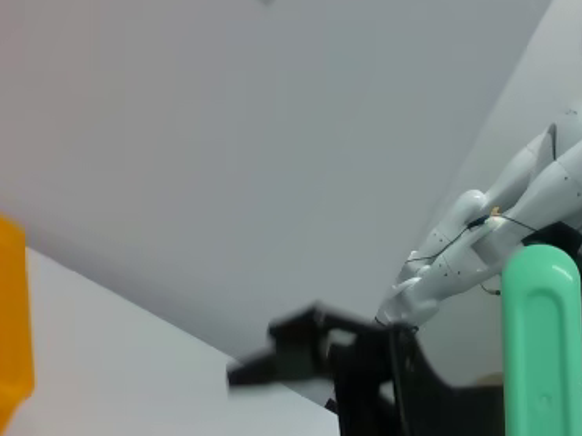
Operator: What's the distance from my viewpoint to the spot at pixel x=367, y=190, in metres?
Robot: 0.770 metres.
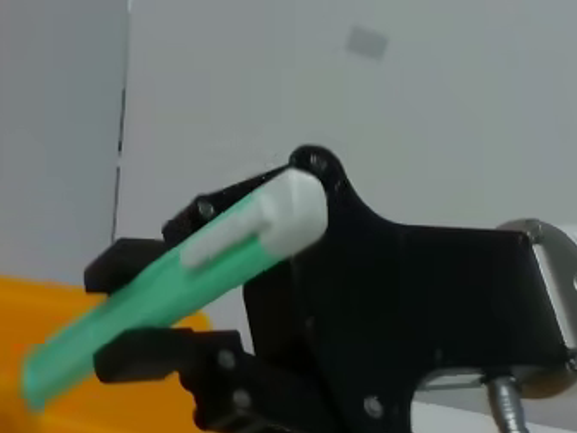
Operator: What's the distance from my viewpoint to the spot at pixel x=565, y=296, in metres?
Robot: 0.326 metres.
